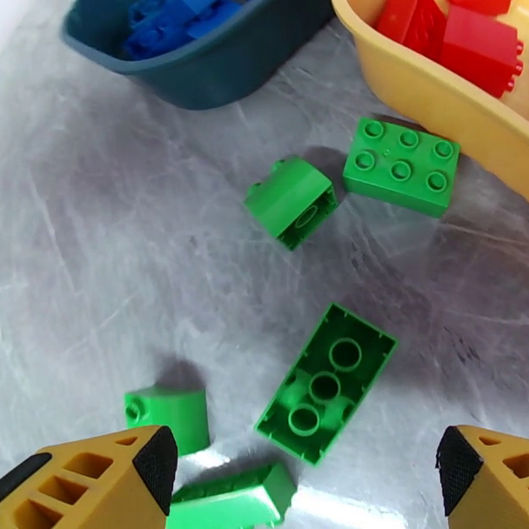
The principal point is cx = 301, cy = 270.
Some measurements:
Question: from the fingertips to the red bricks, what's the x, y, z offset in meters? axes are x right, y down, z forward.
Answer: (0.086, -0.158, 0.044)

